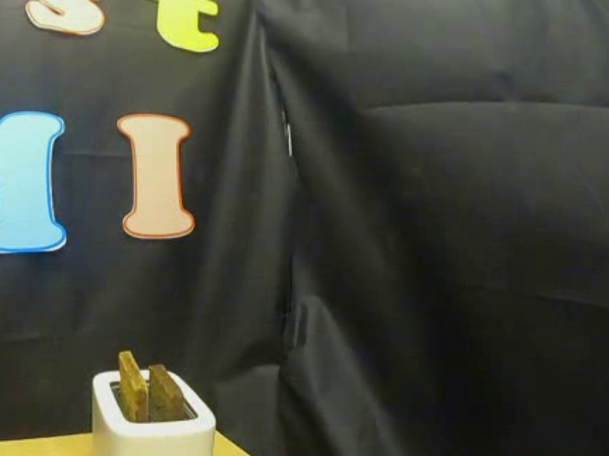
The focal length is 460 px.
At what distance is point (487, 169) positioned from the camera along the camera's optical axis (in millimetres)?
813

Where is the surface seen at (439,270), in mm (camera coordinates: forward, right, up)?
(864, 269, -79)

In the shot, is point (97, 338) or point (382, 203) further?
point (382, 203)

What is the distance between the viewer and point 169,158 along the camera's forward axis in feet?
3.085

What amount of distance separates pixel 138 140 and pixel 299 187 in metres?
0.402

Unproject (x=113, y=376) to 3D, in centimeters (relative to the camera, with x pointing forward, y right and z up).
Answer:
(51.1, -24.1, -21.6)

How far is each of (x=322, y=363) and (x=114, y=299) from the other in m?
0.469

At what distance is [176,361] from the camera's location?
0.897 metres

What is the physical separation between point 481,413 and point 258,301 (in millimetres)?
557

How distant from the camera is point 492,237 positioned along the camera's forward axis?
2.611 feet

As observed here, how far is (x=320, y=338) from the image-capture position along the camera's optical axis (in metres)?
0.977

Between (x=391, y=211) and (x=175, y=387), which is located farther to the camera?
(x=391, y=211)

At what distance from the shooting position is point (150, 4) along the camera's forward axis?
3.244 ft

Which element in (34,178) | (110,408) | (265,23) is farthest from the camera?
(265,23)

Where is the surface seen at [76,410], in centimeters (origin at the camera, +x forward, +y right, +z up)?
(72.4, -43.1, -39.9)

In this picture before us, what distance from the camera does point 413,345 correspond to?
0.881 meters

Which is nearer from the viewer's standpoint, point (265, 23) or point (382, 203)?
point (382, 203)

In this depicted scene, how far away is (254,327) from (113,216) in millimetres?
415

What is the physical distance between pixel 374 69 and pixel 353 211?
1.270 feet

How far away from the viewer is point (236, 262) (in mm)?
1006

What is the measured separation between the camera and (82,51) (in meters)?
0.845

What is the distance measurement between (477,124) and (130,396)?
81.0cm

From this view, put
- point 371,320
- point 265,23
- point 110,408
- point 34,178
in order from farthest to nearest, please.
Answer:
1. point 265,23
2. point 371,320
3. point 34,178
4. point 110,408
